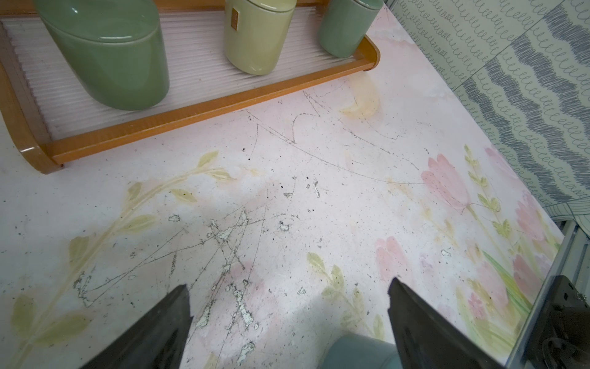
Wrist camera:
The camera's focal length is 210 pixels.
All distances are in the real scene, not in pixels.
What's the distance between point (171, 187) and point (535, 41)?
75.8 cm
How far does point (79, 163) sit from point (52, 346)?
13.5 cm
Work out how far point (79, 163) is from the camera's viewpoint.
19.1 cm
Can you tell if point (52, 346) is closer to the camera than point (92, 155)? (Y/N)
Y
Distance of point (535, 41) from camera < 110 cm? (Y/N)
Y
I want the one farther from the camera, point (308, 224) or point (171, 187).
point (308, 224)
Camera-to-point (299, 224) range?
24.3 cm
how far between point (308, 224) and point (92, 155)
22.8 cm
